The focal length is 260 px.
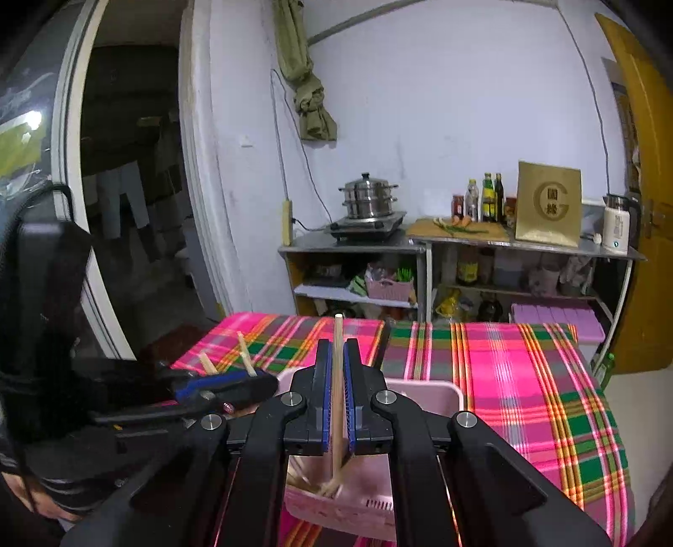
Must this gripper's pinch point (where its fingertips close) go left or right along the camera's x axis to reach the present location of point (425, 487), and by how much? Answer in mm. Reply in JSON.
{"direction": "right", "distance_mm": 20}

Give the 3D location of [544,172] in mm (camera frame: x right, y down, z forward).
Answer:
(769, -403, 649)

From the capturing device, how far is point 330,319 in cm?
55.3

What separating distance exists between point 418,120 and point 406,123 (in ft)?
0.225

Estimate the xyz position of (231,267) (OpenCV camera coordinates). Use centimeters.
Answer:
(-47.4, -6.7, 113.0)

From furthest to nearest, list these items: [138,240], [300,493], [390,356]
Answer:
[138,240], [390,356], [300,493]

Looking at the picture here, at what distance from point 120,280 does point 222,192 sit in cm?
194.8

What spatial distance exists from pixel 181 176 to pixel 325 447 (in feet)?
9.992

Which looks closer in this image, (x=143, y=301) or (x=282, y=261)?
(x=282, y=261)

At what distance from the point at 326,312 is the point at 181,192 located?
2180 mm

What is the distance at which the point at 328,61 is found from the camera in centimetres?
119.5

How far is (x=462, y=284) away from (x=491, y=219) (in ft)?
1.264

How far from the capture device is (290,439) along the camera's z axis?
6.4 centimetres

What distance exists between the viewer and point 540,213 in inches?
28.65

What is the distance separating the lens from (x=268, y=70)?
1026 millimetres

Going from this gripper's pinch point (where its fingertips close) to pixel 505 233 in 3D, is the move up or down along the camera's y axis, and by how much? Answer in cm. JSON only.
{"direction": "up", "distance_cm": 24.6}

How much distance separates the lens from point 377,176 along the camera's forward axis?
1.418 meters

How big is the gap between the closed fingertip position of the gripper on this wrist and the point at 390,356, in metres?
0.315

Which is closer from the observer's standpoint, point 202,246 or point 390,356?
point 390,356

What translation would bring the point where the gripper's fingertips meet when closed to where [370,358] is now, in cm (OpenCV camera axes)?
(5.8, 9.0, 28.6)

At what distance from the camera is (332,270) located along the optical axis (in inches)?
54.26

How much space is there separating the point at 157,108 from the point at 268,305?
8.438 ft

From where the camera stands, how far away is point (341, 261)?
54.82 inches

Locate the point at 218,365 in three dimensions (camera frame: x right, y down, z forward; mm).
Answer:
(-221, 159, 441)

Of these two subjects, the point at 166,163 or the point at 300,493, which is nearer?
the point at 300,493

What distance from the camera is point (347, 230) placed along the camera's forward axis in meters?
1.161

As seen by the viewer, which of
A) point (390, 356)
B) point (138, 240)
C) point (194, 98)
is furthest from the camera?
point (138, 240)
